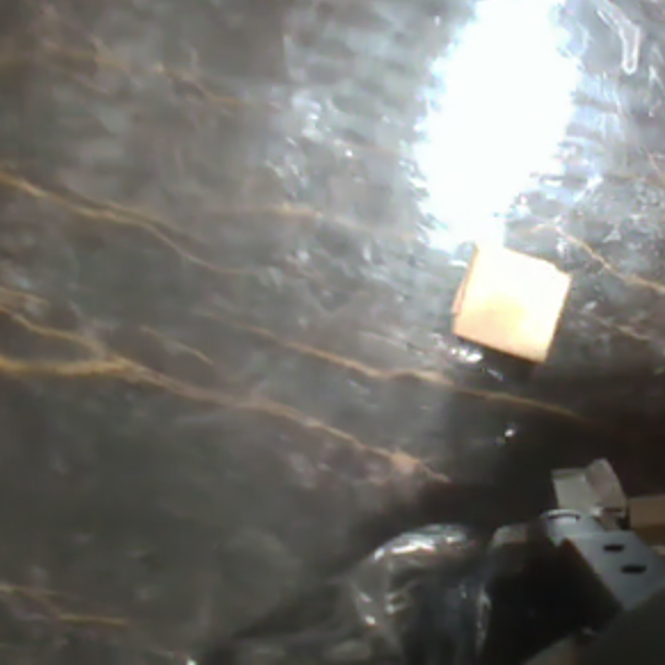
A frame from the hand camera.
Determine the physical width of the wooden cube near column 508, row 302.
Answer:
2.7 centimetres
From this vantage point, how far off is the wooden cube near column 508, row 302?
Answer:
27.2 centimetres
